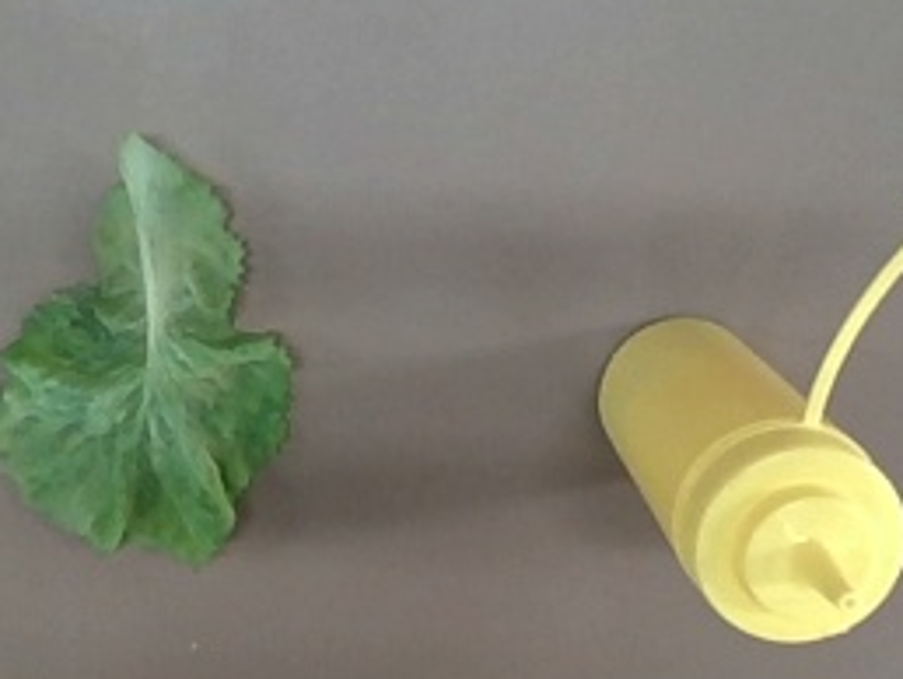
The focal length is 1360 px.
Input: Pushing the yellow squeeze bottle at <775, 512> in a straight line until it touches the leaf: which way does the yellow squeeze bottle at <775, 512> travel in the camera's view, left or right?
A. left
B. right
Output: A
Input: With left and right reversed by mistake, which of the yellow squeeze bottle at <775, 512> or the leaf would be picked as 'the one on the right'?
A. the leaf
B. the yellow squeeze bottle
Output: A
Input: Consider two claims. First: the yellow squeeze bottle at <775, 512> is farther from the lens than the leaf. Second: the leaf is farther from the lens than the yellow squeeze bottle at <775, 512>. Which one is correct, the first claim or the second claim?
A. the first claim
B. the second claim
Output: B
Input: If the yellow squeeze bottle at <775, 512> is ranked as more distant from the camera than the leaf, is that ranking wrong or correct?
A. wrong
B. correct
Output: A
